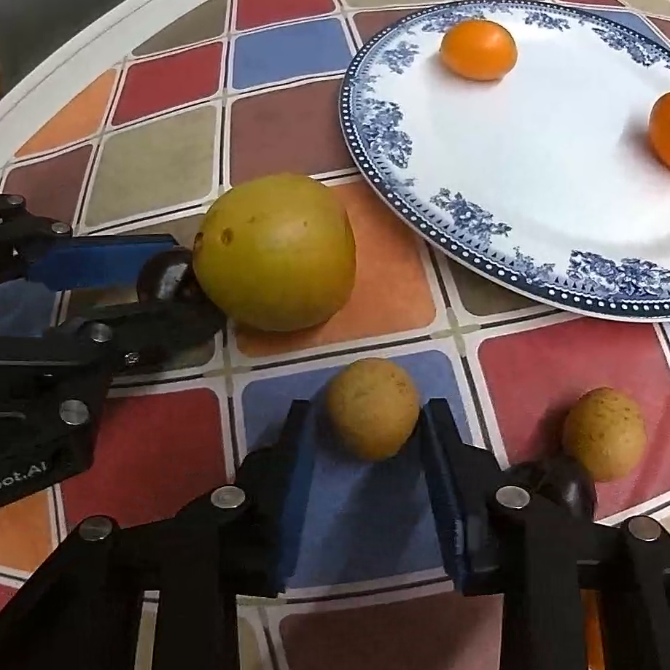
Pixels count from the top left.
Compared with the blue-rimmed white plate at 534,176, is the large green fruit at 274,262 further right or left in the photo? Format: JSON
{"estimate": "left"}

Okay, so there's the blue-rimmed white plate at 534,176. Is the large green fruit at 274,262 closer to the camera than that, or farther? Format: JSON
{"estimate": "closer"}

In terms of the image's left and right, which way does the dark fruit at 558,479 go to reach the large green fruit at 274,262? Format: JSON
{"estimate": "left"}

